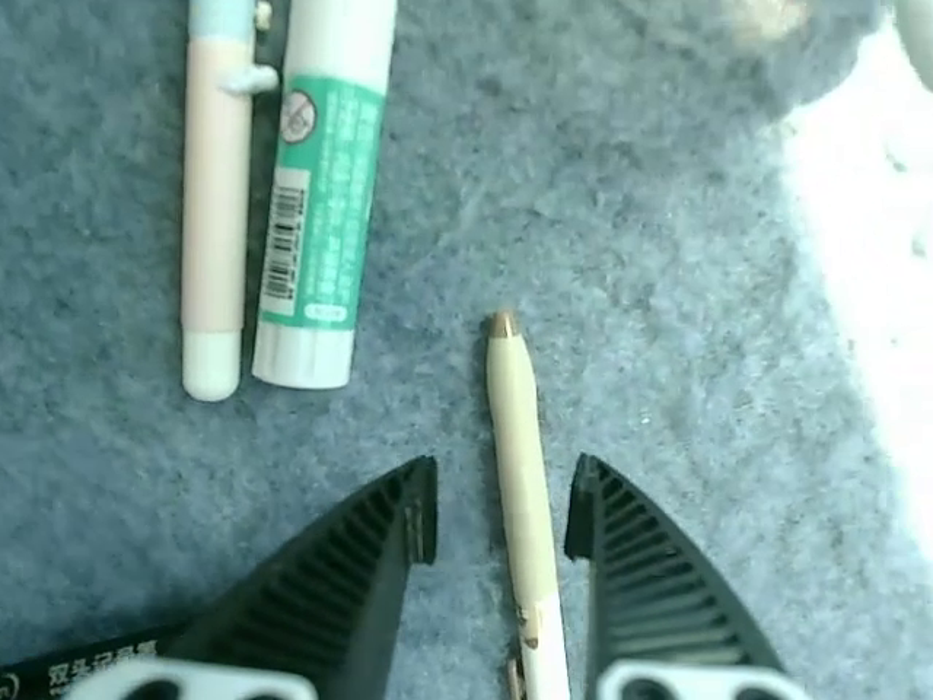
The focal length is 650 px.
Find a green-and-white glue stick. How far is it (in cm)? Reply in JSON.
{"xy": [324, 191], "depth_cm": 12.4}
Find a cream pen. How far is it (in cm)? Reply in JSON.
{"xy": [513, 423], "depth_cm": 14.7}
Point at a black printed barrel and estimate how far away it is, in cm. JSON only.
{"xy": [73, 675], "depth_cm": 14.1}
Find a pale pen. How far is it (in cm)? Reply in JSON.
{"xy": [216, 191], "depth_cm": 13.0}
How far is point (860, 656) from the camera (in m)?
0.176
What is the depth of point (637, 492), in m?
0.115
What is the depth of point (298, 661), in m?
0.079
